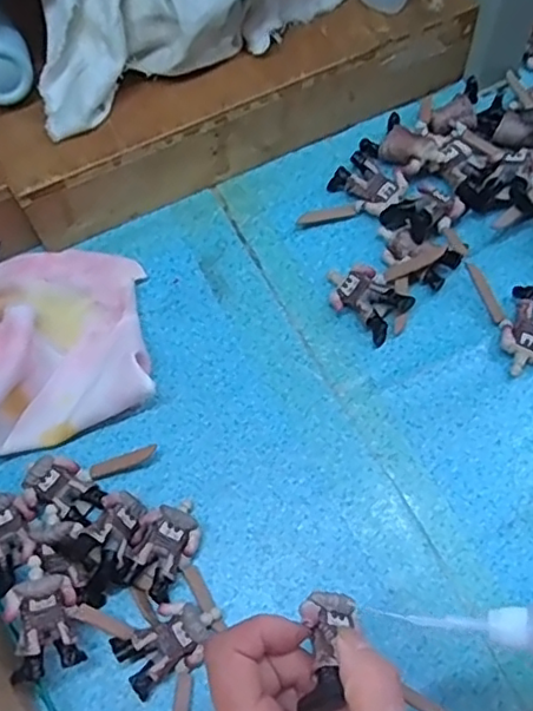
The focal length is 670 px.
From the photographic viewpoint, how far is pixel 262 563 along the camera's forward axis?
387 mm

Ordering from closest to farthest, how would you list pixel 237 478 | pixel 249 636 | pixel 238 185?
pixel 249 636 → pixel 237 478 → pixel 238 185

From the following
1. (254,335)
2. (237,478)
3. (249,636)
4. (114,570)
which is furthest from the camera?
(254,335)

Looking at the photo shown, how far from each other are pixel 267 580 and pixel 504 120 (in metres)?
0.371

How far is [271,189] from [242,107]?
0.204 feet

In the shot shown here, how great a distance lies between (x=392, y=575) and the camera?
1.247 feet

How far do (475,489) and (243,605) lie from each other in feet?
0.516

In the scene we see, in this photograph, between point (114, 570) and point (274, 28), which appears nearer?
point (114, 570)

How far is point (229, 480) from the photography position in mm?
410

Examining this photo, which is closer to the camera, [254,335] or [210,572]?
[210,572]

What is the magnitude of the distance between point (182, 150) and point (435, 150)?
6.89 inches

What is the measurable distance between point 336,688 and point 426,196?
33.3cm

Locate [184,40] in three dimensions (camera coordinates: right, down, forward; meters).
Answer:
(-0.051, -0.197, 0.446)

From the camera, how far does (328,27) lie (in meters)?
0.496

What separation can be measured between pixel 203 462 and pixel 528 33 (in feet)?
1.347

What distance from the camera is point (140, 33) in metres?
0.451

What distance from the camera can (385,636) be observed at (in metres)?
0.364

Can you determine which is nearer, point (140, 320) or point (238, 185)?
point (140, 320)

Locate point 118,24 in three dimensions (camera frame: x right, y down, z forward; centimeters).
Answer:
(-9.1, -20.3, 44.0)

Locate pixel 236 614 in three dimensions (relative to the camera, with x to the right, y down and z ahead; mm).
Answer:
(-17, 150, 374)

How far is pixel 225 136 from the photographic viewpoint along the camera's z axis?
48.2 cm

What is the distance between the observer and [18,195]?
0.444m

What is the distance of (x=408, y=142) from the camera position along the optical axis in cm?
48.5
